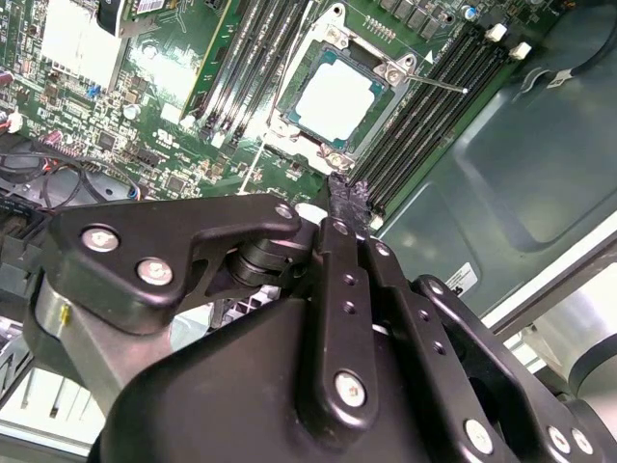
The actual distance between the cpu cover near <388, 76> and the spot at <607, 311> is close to 0.246 m.
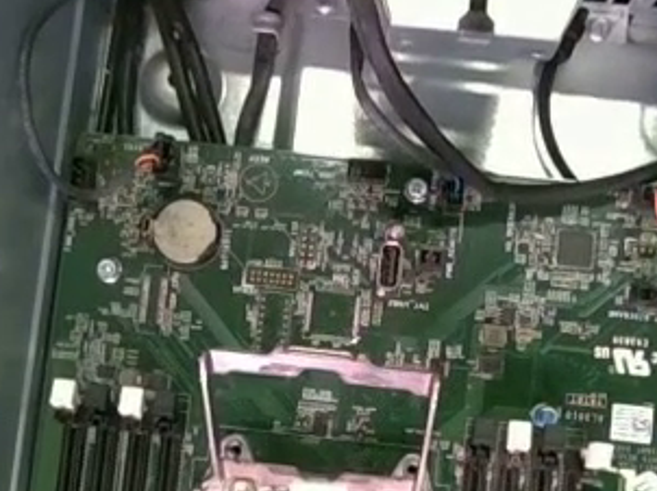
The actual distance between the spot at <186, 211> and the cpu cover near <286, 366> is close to 0.058 m.
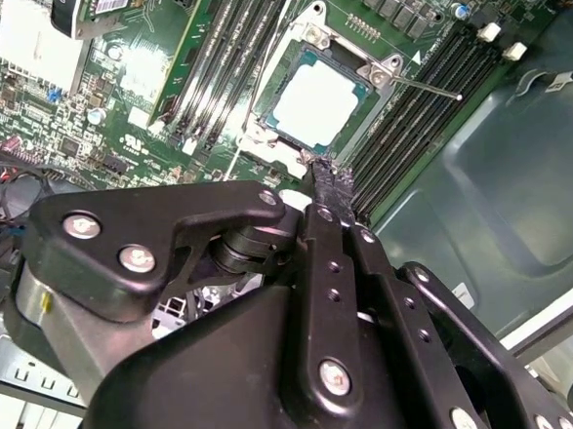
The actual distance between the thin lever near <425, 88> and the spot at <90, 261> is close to 0.226 m.
